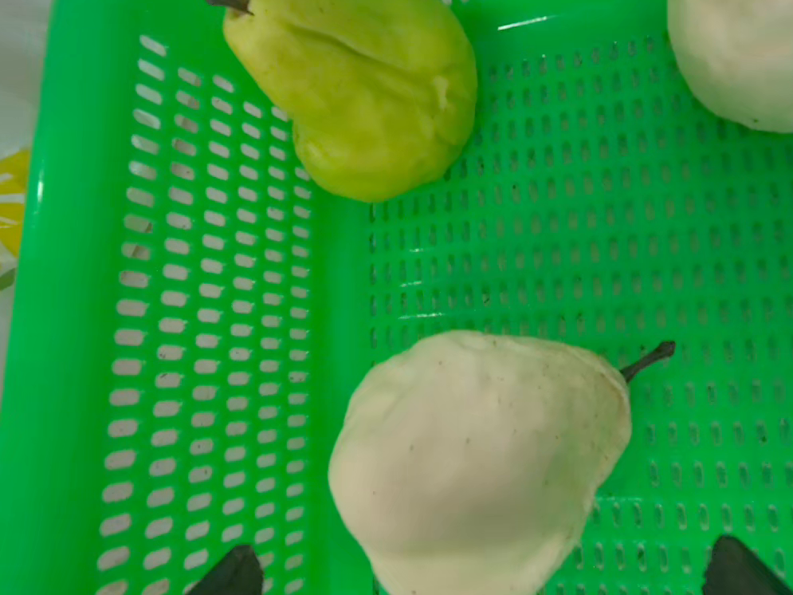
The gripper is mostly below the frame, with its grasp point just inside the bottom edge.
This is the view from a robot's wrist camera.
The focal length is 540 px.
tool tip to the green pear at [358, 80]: 12.1 cm.
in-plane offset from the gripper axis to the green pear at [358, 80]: Left: 3.6 cm and up: 6.4 cm.
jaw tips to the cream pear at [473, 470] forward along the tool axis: 2.6 cm.
